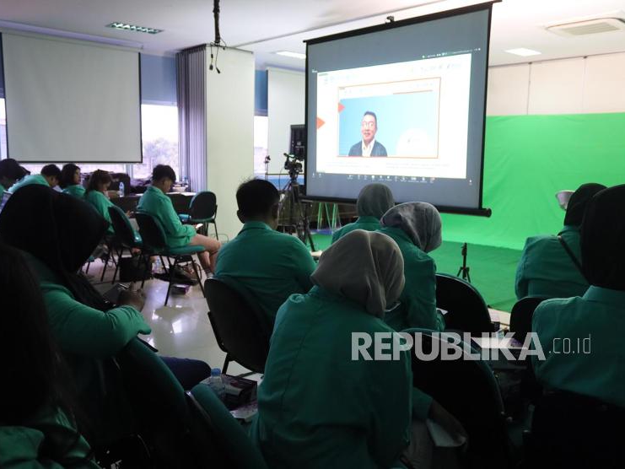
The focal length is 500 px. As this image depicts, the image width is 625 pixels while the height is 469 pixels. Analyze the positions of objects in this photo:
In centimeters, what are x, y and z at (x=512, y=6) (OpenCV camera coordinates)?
(230, -262, 580)

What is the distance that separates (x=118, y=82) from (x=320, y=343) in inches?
299

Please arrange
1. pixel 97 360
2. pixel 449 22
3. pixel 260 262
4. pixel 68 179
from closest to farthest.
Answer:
pixel 97 360
pixel 260 262
pixel 449 22
pixel 68 179

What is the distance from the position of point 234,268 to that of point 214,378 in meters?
0.71

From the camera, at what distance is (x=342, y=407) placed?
117 centimetres

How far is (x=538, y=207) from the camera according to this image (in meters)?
8.16

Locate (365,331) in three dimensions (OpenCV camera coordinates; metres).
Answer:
(0.13, 0.23, 1.21)

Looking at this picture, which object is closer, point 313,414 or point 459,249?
point 313,414

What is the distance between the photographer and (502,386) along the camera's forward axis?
5.84ft

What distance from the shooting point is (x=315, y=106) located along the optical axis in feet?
14.4

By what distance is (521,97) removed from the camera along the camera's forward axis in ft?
32.2

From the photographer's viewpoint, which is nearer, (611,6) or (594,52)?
(611,6)

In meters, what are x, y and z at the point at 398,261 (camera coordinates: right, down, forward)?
(0.23, 0.07, 1.37)

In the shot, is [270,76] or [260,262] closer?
[260,262]

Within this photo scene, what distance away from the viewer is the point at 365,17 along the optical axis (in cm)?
632

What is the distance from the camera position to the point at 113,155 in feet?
25.7

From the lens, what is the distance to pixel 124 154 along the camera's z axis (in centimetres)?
794

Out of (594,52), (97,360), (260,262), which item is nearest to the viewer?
(97,360)

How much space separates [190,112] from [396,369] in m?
7.92

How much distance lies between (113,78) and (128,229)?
12.0 ft

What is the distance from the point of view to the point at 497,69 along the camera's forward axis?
10092 mm

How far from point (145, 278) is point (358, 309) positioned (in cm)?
471

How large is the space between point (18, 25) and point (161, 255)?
4.30 metres
